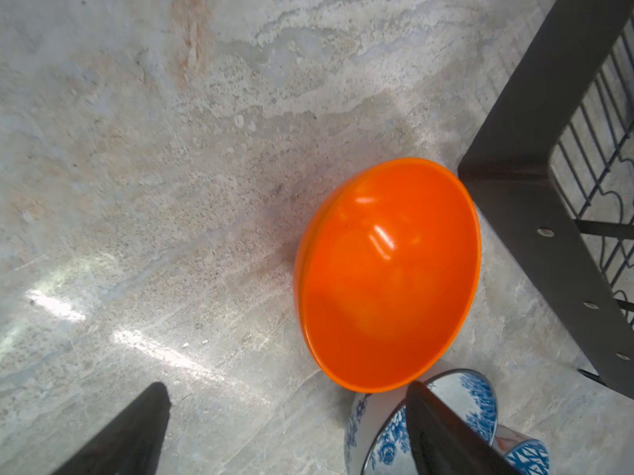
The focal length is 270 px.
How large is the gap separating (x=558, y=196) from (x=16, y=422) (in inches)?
11.88

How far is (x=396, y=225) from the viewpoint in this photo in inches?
6.53

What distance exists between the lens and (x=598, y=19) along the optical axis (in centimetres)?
17.4

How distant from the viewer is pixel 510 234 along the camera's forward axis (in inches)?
8.42

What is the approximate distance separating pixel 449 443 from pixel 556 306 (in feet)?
0.886

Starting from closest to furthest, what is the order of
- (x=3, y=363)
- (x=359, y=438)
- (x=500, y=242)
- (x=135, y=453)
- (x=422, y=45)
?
1. (x=135, y=453)
2. (x=3, y=363)
3. (x=359, y=438)
4. (x=422, y=45)
5. (x=500, y=242)

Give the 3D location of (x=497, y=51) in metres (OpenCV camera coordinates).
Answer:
(0.134, -0.132, 0.223)

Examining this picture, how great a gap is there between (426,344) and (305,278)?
0.318ft

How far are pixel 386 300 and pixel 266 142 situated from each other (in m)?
0.118

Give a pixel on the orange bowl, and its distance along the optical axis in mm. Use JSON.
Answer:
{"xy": [386, 279], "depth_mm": 179}

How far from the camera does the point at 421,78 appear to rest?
0.194 metres

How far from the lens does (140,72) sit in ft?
0.389

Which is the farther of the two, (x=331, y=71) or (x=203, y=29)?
(x=331, y=71)

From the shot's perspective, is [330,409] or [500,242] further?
[500,242]

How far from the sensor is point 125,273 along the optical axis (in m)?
0.127

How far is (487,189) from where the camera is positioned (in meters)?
0.187

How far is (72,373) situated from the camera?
12.2 centimetres

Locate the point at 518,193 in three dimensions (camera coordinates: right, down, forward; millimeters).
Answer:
(119, -24, 174)
